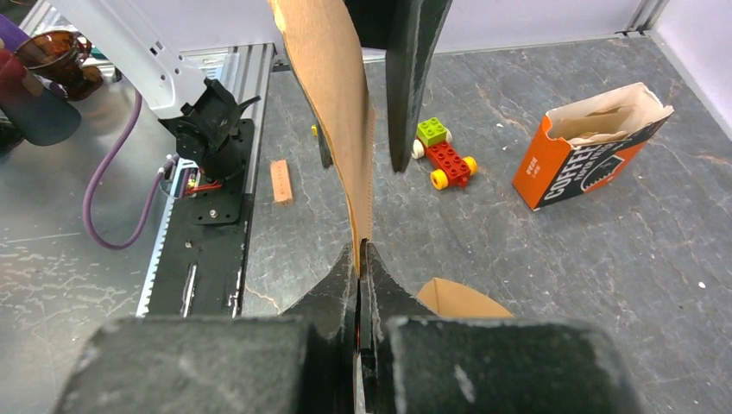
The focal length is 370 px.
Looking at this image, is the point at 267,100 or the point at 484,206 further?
the point at 267,100

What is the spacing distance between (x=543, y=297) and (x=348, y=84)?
0.413 meters

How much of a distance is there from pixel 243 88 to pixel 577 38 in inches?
24.58

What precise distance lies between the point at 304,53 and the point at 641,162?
0.599m

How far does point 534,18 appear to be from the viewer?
71.3 cm

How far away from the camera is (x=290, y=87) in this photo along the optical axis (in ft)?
2.190

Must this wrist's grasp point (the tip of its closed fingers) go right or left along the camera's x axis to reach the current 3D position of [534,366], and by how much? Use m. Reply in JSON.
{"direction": "right", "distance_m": 0.016}

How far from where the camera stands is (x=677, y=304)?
0.425 meters

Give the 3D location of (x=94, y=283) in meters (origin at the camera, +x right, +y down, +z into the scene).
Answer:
(-0.357, 0.099, 0.489)

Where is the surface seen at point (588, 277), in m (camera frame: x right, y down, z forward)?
(0.272, 0.084, 0.450)

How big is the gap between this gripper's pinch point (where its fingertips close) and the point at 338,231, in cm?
36.0

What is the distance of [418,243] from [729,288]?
1.187 feet

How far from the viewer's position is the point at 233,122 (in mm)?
489

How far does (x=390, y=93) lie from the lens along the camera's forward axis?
6.27 inches

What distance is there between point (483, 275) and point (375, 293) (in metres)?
0.400

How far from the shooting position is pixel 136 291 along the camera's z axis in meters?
0.479

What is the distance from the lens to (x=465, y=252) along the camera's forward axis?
0.478 metres

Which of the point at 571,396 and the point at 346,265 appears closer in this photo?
the point at 571,396

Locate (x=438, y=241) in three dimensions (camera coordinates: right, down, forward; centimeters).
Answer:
(9.8, 4.3, 49.0)

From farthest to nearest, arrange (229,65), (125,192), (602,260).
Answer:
1. (229,65)
2. (125,192)
3. (602,260)

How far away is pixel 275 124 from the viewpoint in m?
0.622

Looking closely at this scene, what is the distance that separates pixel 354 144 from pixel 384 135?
473 mm

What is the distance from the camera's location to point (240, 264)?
49.0cm

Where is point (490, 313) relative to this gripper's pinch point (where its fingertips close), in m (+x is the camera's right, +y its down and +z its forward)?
(0.092, 0.058, 0.115)

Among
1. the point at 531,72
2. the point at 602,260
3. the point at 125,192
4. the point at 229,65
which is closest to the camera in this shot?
the point at 602,260

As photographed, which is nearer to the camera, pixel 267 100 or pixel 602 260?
pixel 602 260

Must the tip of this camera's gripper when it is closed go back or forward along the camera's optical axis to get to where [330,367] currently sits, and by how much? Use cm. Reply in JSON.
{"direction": "back", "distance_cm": 10.0}
